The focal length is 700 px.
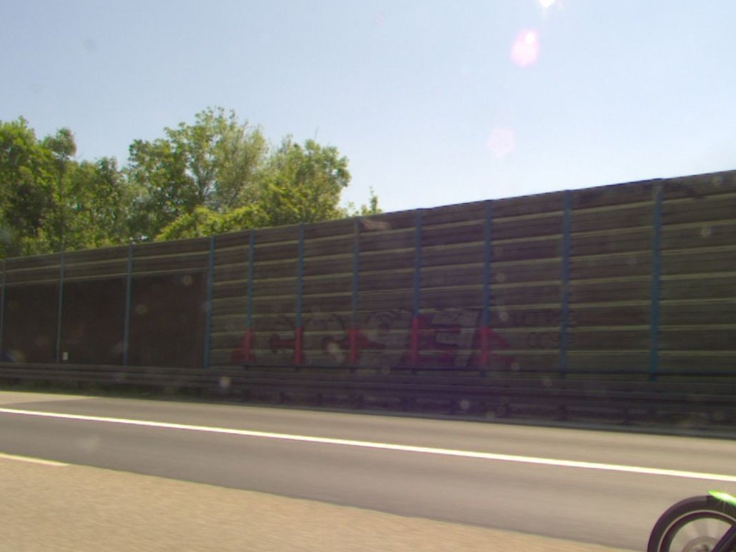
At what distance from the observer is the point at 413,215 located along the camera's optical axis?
1833cm

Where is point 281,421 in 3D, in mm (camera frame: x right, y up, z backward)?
(-1721, -2831, -14264)

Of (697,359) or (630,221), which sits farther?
(630,221)

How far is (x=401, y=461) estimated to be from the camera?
30.2 ft

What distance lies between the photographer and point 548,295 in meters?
15.7

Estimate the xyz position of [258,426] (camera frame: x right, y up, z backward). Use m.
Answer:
(-2.05, -2.73, -13.38)

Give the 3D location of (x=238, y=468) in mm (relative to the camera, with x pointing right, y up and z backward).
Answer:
(-1575, -2273, -8699)

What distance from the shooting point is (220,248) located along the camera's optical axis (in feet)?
74.9

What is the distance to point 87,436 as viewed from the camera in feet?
39.9

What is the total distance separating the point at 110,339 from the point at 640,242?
60.8 feet

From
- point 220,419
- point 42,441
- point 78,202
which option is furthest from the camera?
point 78,202

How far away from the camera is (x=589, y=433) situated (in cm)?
1216

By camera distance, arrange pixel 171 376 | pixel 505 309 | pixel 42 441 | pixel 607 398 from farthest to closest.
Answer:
pixel 171 376
pixel 505 309
pixel 607 398
pixel 42 441

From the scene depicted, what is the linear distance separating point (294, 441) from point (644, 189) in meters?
8.91

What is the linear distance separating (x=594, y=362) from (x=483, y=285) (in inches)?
130

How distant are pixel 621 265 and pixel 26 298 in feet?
77.1

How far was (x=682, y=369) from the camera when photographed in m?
13.7

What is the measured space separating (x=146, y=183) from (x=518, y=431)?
1261 inches

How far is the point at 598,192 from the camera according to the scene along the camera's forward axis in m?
15.3

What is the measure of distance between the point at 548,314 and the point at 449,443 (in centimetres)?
586

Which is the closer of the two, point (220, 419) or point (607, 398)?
point (607, 398)

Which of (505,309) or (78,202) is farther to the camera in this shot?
(78,202)

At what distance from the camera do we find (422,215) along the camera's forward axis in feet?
59.6
